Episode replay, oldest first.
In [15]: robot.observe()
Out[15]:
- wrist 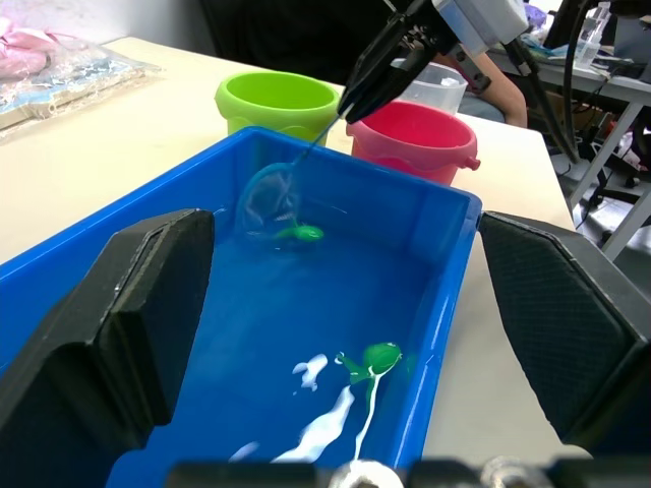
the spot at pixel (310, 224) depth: 32.0 cm
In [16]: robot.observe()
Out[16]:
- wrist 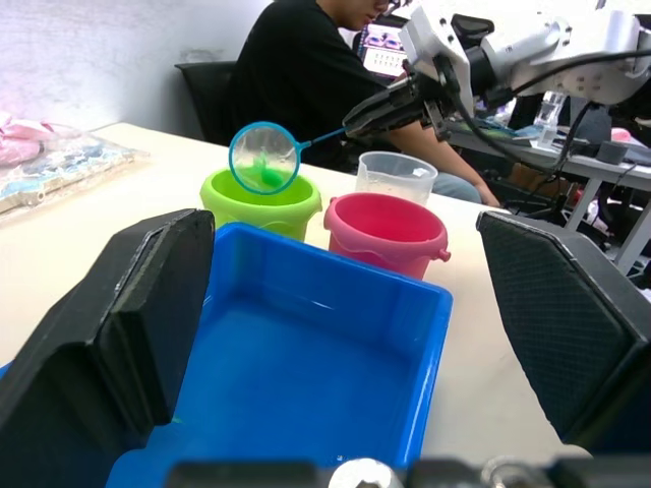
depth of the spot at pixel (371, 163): 37.8 cm
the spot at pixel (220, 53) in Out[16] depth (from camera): 113.8 cm
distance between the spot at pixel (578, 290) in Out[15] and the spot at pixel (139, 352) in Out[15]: 7.0 cm
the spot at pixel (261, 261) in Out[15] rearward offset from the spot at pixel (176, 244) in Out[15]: 22.7 cm
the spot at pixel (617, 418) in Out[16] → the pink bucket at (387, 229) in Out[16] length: 33.9 cm
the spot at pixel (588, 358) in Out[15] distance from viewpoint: 6.1 cm
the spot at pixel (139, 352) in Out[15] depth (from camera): 6.1 cm
